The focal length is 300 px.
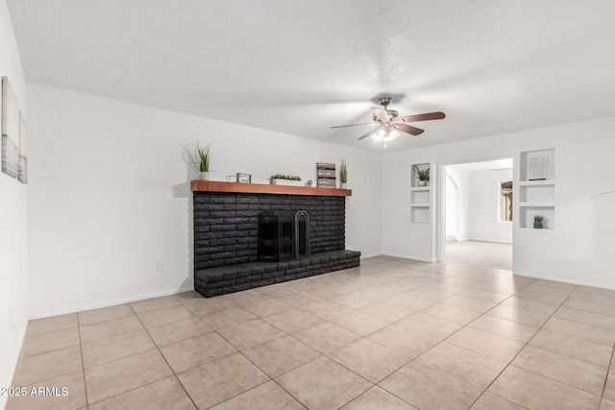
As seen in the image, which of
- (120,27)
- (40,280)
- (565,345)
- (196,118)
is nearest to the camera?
(120,27)

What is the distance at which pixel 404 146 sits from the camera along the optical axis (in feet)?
20.2

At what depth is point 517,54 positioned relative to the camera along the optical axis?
2428mm

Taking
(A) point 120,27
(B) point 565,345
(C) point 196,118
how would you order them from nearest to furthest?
(A) point 120,27 < (B) point 565,345 < (C) point 196,118

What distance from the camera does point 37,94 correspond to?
3104 mm

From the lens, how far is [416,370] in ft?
7.00

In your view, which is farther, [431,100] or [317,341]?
[431,100]

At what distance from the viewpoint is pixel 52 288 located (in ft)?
10.4

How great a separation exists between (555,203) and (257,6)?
16.9ft

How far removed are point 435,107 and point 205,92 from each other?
274 cm

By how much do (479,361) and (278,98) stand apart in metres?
3.15

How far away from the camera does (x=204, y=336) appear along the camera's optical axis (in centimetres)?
267

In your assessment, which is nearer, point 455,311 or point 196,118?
point 455,311

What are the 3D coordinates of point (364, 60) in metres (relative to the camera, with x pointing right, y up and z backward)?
(0.48, 1.22, -2.55)

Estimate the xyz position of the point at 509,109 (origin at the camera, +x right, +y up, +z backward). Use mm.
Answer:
(2596, 1221, -3867)

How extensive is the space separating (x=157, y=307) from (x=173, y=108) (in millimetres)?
2442

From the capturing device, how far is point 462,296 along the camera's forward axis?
3.87 meters

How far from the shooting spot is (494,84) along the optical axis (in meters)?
3.06

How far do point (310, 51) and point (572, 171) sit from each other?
178 inches

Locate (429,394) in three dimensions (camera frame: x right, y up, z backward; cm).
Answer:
(75, -117, -186)

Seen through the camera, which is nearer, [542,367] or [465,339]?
[542,367]

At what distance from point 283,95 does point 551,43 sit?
7.80 ft

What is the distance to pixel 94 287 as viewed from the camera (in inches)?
134
